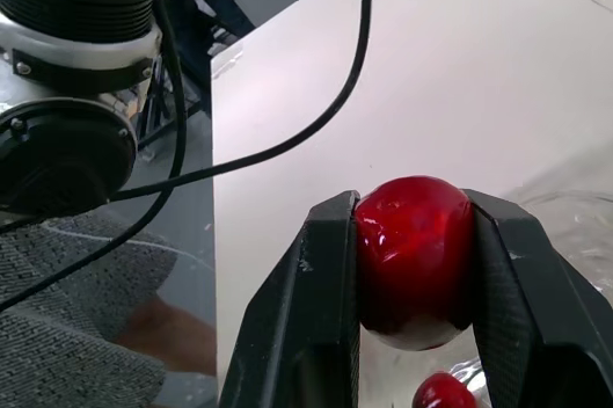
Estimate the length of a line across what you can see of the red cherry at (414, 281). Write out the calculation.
Real span ≈ 3.2 cm
Opposite edges: (414, 176), (414, 349)
Span in the image = 349 − 176 = 173 px
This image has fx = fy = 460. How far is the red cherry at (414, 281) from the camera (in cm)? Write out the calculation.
Distance = focal length × real span ÷ span in the image = 460 × 3.2 ÷ 173 = 8.5 cm
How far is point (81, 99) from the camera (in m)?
0.197
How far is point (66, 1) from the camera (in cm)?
17.1
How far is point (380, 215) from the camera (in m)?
0.082
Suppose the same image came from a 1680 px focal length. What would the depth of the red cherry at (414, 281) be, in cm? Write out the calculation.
Distance = focal length × real span ÷ span in the image = 1680 × 3.2 ÷ 173 = 31.1 cm
